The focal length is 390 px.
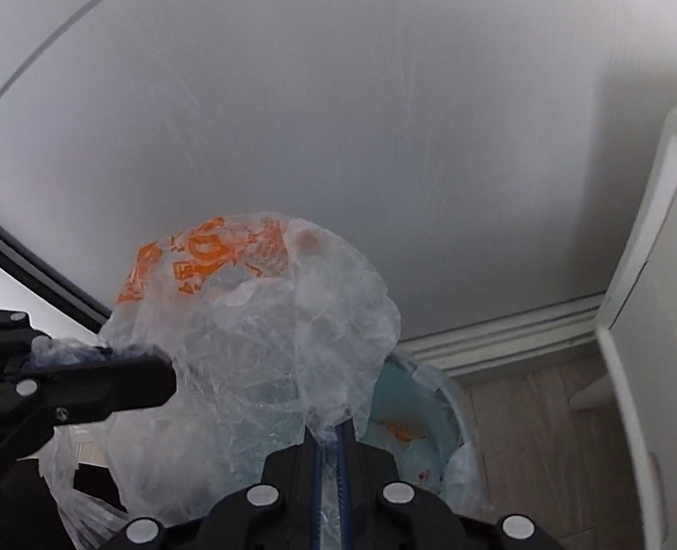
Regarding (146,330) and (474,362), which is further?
(474,362)

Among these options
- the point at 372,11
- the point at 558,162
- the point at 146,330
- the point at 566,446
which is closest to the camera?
the point at 146,330

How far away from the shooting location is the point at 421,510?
6.4 cm

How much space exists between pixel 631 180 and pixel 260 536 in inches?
18.54

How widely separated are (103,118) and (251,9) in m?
0.15

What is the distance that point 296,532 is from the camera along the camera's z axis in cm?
6.3

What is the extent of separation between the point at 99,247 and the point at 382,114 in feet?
1.08

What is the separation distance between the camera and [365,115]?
298 millimetres

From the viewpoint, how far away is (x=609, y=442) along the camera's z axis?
430 mm

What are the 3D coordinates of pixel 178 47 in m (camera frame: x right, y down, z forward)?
(-0.114, -0.174, 0.231)

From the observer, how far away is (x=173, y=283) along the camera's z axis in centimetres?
13.0

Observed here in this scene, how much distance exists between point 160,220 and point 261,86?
18.0 cm

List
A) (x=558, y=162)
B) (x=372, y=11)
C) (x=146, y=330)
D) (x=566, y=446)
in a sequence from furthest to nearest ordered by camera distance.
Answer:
(x=566, y=446)
(x=558, y=162)
(x=372, y=11)
(x=146, y=330)

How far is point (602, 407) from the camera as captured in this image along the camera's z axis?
465 millimetres

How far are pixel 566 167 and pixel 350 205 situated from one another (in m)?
0.23

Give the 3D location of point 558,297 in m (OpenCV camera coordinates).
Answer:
(0.330, 0.023, 0.510)

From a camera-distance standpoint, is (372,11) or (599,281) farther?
(599,281)

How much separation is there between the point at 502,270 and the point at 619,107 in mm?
261

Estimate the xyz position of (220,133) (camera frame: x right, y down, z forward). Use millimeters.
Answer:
(-97, -122, 299)

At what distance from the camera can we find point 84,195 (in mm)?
320

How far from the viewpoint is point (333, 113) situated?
0.29 meters

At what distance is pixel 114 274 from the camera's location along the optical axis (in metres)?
0.41

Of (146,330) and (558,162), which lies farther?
(558,162)
